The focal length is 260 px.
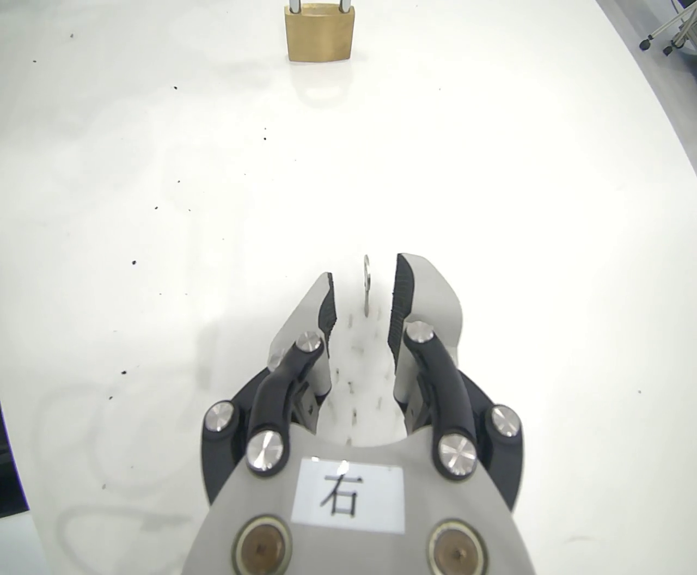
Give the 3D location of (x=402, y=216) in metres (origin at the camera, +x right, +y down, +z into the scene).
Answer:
(0.034, -0.037, 0.166)

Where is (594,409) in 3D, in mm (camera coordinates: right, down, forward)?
(159, 89, 157)

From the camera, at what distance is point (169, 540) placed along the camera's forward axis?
0.390 ft

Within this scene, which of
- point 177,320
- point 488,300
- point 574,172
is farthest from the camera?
point 574,172

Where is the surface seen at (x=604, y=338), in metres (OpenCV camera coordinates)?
(0.175, 0.044, 0.168)

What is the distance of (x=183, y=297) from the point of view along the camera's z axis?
5.59 inches

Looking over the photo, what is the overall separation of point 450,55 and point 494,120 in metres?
0.065

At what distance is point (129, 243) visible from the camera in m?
0.144

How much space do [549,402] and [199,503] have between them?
0.684ft

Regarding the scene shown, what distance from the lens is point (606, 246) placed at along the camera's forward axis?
18.3 cm

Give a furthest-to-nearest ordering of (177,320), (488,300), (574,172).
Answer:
1. (574,172)
2. (488,300)
3. (177,320)

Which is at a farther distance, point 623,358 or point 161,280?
point 623,358

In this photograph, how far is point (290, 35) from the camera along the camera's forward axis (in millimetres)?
163

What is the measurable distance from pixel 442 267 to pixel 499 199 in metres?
0.067

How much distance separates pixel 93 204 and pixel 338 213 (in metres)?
0.148

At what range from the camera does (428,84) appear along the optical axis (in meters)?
0.188

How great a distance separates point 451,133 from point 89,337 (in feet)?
0.853

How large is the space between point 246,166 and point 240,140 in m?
0.020

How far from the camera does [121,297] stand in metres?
0.138

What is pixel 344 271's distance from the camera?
0.155m

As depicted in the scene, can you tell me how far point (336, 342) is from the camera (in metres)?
0.146

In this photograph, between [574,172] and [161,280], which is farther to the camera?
[574,172]
